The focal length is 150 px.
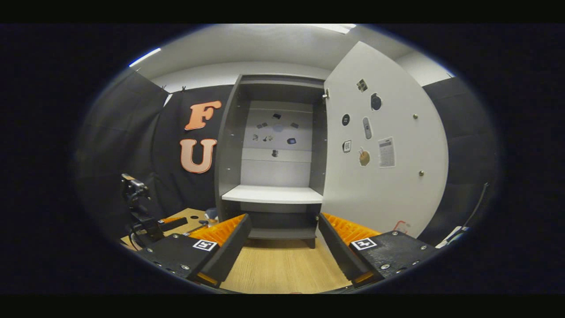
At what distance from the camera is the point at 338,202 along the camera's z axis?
35.2 cm

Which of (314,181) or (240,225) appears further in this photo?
(314,181)

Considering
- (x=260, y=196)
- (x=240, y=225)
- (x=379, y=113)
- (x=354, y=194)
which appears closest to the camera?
(x=240, y=225)

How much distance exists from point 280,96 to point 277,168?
463 mm

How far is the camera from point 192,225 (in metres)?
0.602

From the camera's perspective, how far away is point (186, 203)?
934 millimetres

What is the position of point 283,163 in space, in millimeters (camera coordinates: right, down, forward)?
(-2, 4, 778)

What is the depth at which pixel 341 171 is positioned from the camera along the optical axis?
1.177 ft

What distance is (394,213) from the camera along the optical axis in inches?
6.16

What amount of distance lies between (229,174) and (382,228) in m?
0.576

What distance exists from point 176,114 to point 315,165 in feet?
4.258

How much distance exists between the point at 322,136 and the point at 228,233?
1.885 ft

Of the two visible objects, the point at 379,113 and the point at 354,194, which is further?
the point at 354,194

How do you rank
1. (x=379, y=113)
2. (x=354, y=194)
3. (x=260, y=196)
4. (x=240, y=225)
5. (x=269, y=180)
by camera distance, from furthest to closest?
(x=269, y=180) > (x=260, y=196) > (x=354, y=194) > (x=379, y=113) > (x=240, y=225)

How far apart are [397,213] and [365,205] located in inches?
3.52

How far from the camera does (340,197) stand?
0.346 meters

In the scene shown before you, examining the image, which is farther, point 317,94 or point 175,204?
point 175,204

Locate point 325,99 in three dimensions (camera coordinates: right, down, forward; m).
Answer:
(0.175, -0.294, 0.508)

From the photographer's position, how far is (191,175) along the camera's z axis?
0.943 meters

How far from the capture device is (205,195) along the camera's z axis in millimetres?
945

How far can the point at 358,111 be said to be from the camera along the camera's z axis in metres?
0.282

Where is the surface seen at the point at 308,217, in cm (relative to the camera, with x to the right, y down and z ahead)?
(14.5, 36.0, 74.2)

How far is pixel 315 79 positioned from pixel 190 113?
1059 mm
